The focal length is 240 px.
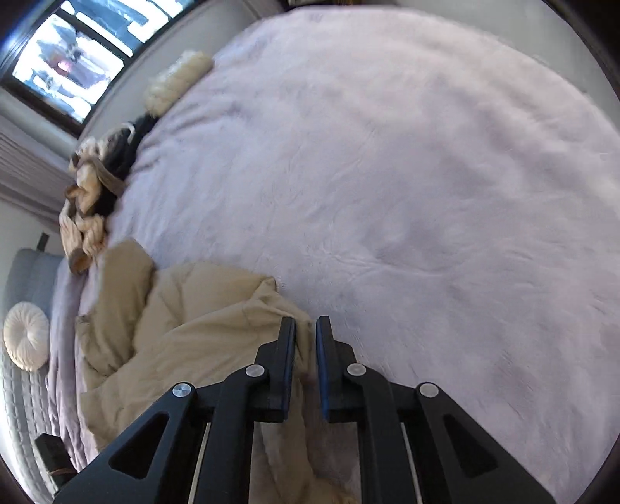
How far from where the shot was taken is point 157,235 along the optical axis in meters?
0.281

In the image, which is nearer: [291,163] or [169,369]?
[169,369]

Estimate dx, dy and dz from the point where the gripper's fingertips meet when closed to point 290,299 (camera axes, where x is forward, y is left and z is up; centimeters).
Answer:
(2.3, 0.9, 1.4)

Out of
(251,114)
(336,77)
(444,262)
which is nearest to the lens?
(444,262)

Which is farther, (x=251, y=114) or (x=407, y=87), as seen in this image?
(x=251, y=114)

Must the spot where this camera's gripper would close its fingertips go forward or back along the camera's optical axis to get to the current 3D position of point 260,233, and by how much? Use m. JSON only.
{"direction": "forward", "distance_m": 0.056}

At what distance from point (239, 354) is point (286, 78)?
14.01 inches

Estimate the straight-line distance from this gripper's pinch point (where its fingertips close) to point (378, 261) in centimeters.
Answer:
5.7

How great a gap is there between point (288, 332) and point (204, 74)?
0.827 m

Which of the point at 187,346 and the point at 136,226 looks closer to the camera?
the point at 187,346

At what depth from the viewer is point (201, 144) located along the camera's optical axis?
1.033ft

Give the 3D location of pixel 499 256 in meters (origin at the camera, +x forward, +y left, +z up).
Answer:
(0.093, -0.101, 0.005)

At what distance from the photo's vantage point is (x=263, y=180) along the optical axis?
0.682 feet

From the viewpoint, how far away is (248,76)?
0.345 meters

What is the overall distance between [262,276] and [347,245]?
57 millimetres

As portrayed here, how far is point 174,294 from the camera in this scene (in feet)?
0.563

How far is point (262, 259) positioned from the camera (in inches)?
6.88

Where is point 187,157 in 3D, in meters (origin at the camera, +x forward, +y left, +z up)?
(0.321, 0.186, 0.172)

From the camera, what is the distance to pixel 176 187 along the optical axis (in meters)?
0.300

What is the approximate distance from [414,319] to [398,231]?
52 mm

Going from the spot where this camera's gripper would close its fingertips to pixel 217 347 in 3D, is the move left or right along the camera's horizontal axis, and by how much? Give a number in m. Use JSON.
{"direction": "left", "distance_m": 0.052}

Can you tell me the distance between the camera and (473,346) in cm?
9.2

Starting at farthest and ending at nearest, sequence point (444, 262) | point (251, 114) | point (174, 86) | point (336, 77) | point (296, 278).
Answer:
point (174, 86) > point (251, 114) > point (336, 77) > point (296, 278) > point (444, 262)

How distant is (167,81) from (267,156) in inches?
26.77

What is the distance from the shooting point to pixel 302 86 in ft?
0.796

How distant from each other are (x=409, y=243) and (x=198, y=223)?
205 mm

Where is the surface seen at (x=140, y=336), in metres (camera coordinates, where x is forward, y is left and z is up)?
(0.180, 0.154, -0.068)
